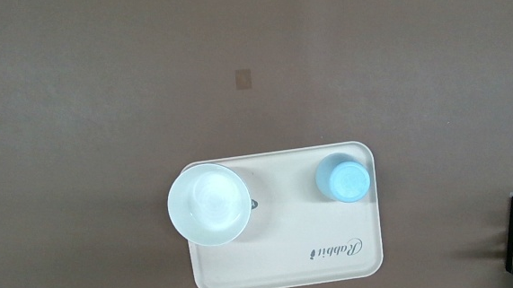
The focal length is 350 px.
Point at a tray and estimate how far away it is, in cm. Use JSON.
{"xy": [303, 238], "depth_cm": 56.0}
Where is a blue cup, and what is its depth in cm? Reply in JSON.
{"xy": [342, 179], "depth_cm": 45.8}
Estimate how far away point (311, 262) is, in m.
0.56
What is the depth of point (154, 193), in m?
0.55
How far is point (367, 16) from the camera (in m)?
0.52
